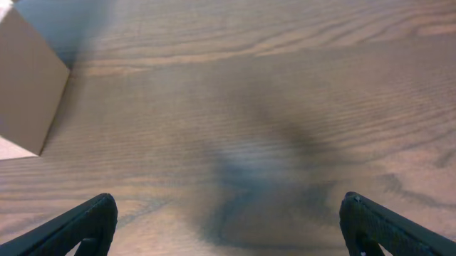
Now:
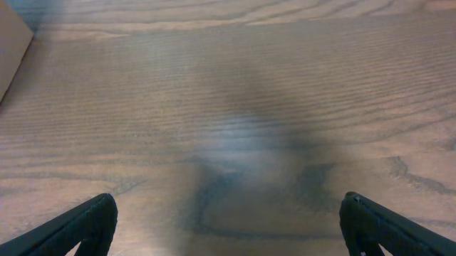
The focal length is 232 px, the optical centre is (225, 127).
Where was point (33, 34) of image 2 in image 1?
[70, 71]
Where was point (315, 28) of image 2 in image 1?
[316, 56]
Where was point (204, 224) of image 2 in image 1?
[224, 237]
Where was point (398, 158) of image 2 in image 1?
[392, 175]
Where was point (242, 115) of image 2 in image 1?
[253, 140]
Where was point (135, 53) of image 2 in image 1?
[157, 86]
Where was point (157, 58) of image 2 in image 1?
[176, 90]
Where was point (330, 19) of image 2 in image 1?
[329, 47]
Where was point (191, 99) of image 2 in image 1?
[208, 127]
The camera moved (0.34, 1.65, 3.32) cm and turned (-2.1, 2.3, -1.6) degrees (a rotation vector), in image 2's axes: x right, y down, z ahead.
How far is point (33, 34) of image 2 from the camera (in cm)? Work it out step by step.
In image 1: (70, 71)
Lens distortion: small
Without the rotation = (70, 71) rotated by (2.1, -2.3, 1.6) degrees = (56, 56)
Disparity in x = 56 − 33 = 23 px
Pixels from centre = 56 − 225 = -169 px
Depth = (focal length × move right − pixels from centre × move ahead) / disparity = (232 × 0.34 − (-169) × 3.32) / 23 = (78.88 − (-561.08)) / 23 = 639.96 / 23 = 27.8 cm
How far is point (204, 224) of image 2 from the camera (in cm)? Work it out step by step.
In image 1: (224, 237)
Lens distortion: small
Without the rotation = (224, 237) rotated by (2.1, -2.3, 1.6) degrees = (212, 227)
Disparity in x = 212 − 204 = 8 px, too small to triangulate
Depth by eye ≈ 17.2 cm
